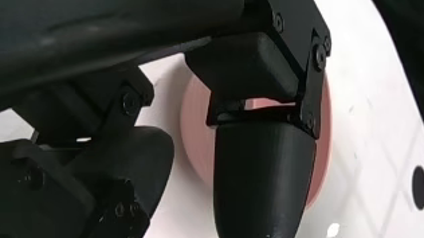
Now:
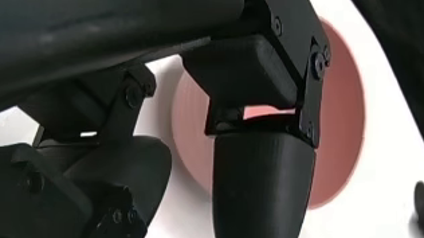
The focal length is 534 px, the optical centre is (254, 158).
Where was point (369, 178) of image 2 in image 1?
[370, 164]
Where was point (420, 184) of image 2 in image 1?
[418, 169]
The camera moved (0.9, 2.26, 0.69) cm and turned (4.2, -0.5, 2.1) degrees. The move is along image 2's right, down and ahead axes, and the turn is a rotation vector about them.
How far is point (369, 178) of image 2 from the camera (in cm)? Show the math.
Same point in image 1: (370, 164)
Lens distortion: small
Without the rotation = (370, 164) rotated by (-4.2, 0.5, -2.1) degrees = (376, 199)
Shift in y = 199 - 178 = 21 px
Pixels from centre = 199 - 158 = 41 px
Depth = (focal length · move down - pixels from centre · move ahead) / shift = (534 · 2.26 - 41 · 0.69) / 21 = (1206.84 - 28.29) / 21 = 1178.55 / 21 = 56.1 cm
